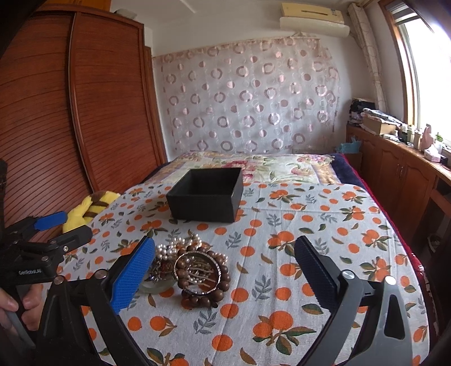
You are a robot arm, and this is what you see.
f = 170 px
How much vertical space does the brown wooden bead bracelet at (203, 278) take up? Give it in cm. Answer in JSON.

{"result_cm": 2.8}

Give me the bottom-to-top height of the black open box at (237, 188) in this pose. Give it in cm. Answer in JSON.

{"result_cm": 5.7}

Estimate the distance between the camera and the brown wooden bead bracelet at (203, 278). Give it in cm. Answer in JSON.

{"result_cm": 20.4}

